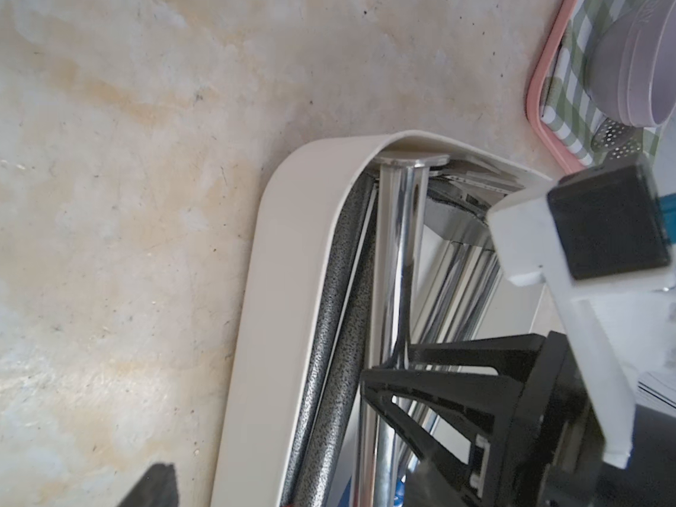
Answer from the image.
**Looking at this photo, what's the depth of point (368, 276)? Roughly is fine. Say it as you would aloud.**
Nine inches.

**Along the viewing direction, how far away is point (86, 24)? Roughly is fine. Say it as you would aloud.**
Six inches.

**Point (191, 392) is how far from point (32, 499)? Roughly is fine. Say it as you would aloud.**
Four inches.

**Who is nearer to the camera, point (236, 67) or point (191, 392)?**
Point (236, 67).

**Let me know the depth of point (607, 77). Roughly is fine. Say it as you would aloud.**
Seventeen inches.

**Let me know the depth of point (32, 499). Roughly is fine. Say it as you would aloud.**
Eight inches.

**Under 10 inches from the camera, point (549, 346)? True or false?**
True.

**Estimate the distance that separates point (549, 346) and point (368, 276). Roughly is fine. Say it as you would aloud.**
Three inches.

